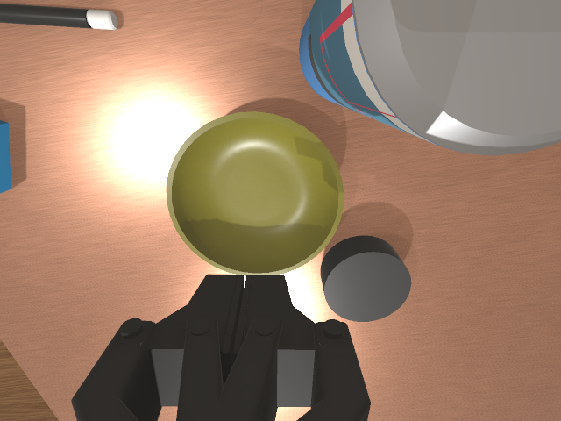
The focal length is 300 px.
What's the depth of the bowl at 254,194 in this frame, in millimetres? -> 188 millimetres
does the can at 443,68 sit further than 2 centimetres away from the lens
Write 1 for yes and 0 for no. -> 1
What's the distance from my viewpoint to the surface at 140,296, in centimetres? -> 23 centimetres
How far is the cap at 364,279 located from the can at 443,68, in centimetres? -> 17 centimetres
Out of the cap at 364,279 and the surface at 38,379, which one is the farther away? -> The surface at 38,379
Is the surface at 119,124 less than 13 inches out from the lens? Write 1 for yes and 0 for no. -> 1
